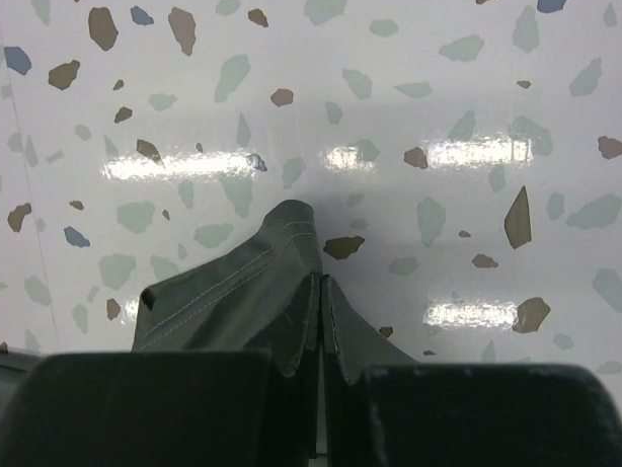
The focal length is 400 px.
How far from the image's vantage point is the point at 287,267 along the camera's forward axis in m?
0.178

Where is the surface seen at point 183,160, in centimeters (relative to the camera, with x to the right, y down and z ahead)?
(-6.1, -3.5, 19.5)

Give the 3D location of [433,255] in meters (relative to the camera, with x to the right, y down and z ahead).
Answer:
(0.056, 0.010, 0.182)

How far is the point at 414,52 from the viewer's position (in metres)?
0.167

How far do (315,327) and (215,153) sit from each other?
0.404ft

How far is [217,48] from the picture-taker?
0.596ft

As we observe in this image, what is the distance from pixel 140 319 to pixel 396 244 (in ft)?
0.467

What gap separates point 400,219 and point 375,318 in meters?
0.050

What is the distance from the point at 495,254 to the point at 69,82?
0.220 metres

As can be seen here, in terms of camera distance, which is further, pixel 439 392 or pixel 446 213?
pixel 446 213

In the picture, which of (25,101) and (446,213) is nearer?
(446,213)

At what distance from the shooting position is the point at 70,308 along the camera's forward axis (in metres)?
0.224

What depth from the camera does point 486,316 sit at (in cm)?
18.3

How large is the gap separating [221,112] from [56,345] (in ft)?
0.544

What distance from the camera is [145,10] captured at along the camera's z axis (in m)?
0.184

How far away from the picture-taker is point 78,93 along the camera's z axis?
19.8cm

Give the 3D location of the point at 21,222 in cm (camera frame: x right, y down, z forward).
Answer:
(-15.7, -0.6, 21.9)

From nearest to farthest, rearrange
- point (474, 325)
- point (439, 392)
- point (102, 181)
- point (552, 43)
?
point (439, 392) → point (552, 43) → point (474, 325) → point (102, 181)

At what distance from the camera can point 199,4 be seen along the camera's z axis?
7.06 inches

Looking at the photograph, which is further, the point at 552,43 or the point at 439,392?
the point at 552,43

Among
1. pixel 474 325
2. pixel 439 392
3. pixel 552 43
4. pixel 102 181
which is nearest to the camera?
pixel 439 392

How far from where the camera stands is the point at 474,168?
17.2cm

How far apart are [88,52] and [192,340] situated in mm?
147
